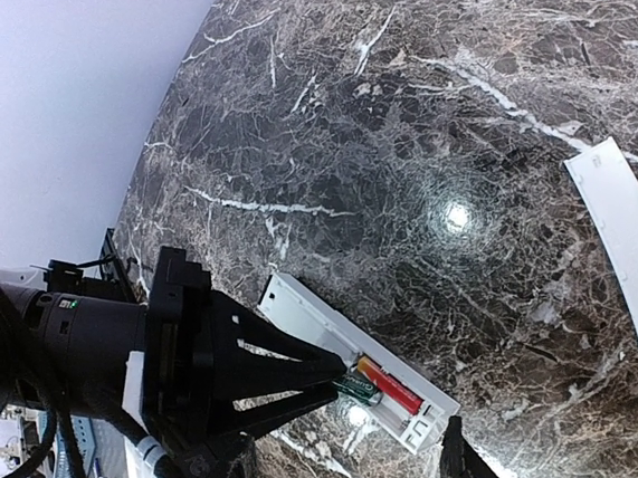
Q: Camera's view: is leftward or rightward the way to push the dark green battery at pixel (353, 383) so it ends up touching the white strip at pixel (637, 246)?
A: rightward
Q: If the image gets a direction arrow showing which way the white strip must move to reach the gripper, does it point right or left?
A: left
